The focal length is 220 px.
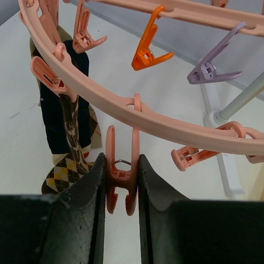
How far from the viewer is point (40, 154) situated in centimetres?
43.4

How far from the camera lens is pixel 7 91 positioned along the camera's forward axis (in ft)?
1.56

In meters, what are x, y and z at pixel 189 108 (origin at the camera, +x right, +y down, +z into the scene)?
(0.144, -0.060, 0.542)

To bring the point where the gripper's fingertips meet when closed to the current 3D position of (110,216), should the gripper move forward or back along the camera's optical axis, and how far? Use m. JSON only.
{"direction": "back", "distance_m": 0.058}

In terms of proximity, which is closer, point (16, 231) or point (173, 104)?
point (16, 231)

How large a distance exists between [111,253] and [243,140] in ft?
1.18

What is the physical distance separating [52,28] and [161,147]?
36.6cm

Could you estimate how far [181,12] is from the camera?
0.17 meters

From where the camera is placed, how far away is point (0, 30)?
0.54 m

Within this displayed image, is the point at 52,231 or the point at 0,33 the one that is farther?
the point at 0,33

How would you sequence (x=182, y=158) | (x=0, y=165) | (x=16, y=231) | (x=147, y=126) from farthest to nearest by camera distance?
(x=0, y=165) > (x=182, y=158) > (x=147, y=126) > (x=16, y=231)

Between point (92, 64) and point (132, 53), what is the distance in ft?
0.38

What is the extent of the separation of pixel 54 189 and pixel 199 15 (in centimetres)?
36.1

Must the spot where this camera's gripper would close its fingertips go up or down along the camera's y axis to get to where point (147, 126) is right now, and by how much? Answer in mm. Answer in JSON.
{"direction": "up", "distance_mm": 21}

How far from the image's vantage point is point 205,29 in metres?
0.54

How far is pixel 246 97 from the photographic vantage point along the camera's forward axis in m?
0.41

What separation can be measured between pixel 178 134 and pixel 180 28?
53.9 cm

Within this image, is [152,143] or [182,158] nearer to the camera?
[182,158]

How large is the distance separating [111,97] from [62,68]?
1.35 inches

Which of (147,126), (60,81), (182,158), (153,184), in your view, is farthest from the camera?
(60,81)

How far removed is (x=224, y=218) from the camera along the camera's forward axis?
3.2 centimetres

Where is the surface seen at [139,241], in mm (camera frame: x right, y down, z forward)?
(2, 31, 61)

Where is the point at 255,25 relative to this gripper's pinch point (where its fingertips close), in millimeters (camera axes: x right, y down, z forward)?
(101, -100, 16)

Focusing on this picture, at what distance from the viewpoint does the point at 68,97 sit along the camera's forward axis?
185mm

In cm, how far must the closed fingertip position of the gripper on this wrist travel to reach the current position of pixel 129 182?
2.6

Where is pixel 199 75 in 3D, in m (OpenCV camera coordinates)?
(0.067, -0.056, 0.213)

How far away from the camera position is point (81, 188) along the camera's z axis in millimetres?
86
